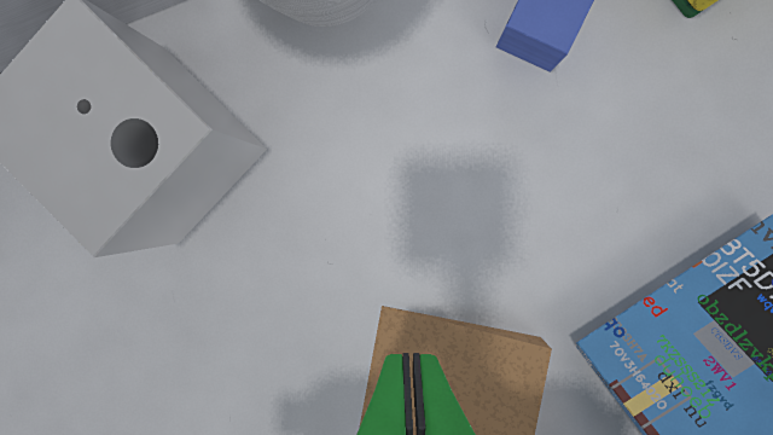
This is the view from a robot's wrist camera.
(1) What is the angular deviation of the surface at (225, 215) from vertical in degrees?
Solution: 90 deg
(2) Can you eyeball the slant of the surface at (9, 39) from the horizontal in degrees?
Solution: 90 deg
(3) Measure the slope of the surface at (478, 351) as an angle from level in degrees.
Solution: 14 deg
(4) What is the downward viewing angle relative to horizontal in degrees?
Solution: 86 deg
